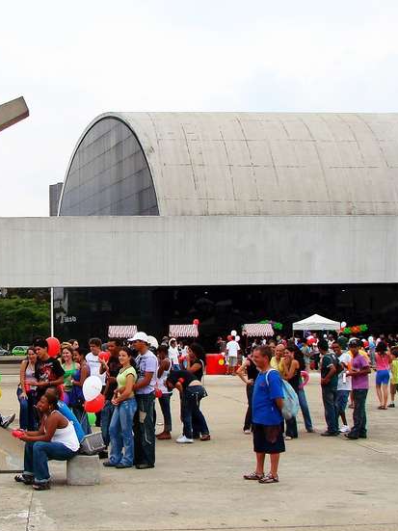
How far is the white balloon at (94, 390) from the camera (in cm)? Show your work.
Edge pixels: (92, 375), (92, 400)
Physical size: about 32.1 cm
Apparent size = 400 - 375 = 25 px
Focal length: about 910 px
Distance from the camera = focal length * physical size / apparent size = 910 * 32.1 / 25 = 1168.4 cm
